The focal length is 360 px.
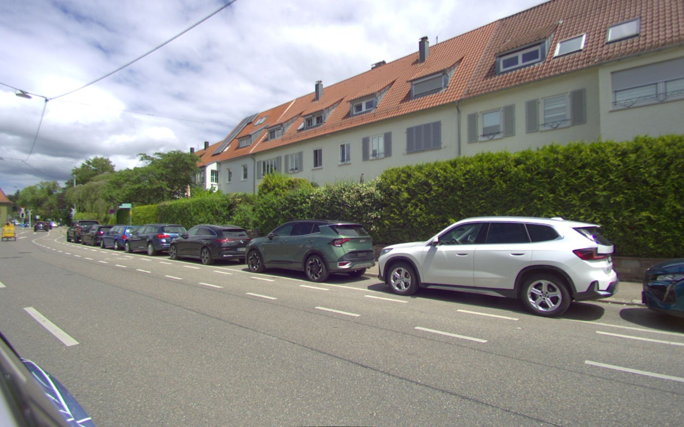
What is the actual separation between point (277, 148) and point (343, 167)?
8076 mm

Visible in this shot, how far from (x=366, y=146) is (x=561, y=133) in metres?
11.2

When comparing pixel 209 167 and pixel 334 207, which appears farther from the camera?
pixel 209 167

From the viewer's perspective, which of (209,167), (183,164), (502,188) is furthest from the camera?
(209,167)

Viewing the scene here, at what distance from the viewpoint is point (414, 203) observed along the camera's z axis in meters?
11.7

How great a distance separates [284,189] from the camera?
16111mm

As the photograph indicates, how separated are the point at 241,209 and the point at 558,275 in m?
16.7

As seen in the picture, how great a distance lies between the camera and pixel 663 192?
788 cm

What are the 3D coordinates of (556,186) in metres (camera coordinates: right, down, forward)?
(5.67, -0.65, 9.19)

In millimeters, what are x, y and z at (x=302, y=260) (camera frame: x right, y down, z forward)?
(-929, 1263, 9558)

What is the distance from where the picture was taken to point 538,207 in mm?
9380

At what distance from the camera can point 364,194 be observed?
41.4 ft

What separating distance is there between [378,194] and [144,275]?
753 cm

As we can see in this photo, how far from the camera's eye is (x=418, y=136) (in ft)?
68.6

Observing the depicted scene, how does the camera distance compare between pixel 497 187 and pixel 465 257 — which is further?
pixel 497 187

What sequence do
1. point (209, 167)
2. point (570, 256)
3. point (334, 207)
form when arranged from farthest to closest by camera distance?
point (209, 167)
point (334, 207)
point (570, 256)

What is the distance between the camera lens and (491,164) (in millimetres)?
10054

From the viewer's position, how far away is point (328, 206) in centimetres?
1374

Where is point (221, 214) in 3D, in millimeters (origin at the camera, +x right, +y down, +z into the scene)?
(-7567, 160, 23263)

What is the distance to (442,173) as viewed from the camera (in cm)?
1105

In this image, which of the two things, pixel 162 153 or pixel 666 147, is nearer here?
pixel 666 147

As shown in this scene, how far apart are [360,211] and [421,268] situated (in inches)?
228

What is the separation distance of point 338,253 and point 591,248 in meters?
5.19
